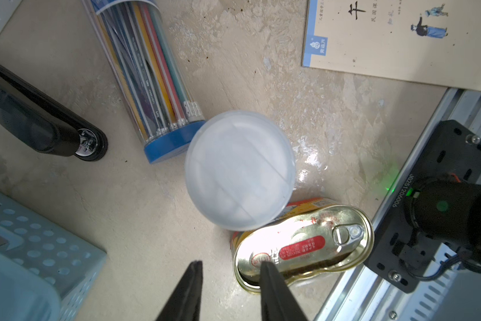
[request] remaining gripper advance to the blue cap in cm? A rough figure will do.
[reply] 9 centimeters
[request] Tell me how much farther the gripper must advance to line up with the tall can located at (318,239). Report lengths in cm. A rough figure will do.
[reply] 8 centimeters
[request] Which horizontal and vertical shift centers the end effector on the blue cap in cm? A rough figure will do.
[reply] left 5 centimeters, up 3 centimeters
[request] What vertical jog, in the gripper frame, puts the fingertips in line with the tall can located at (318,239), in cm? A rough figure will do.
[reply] down 7 centimeters
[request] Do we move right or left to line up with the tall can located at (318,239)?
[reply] right
